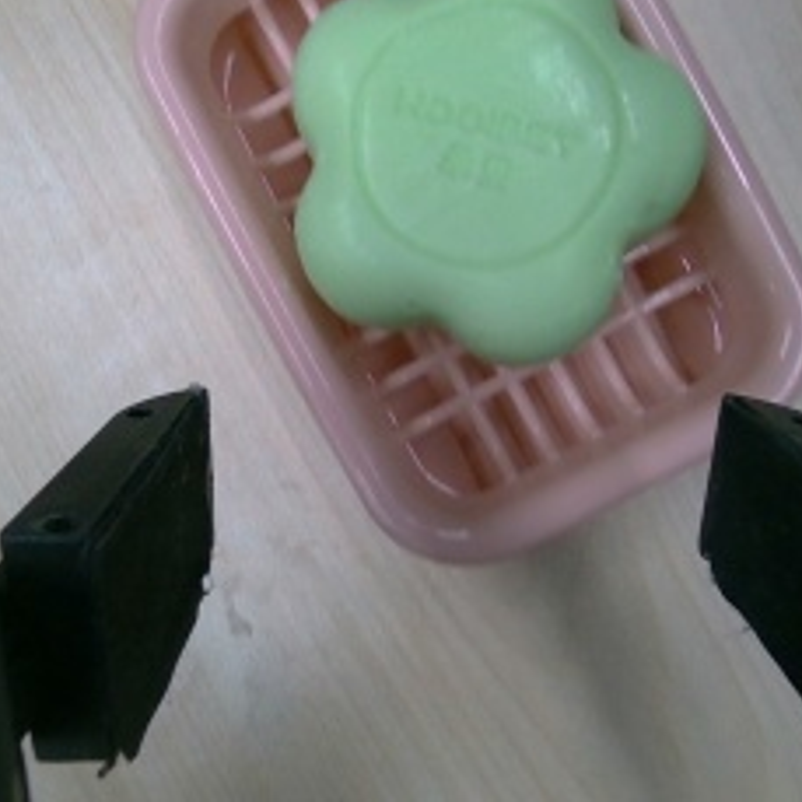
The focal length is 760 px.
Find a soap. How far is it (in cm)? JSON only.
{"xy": [499, 134], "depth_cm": 10.9}
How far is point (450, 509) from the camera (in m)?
0.134
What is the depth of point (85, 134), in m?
0.169
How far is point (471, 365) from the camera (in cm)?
14.7
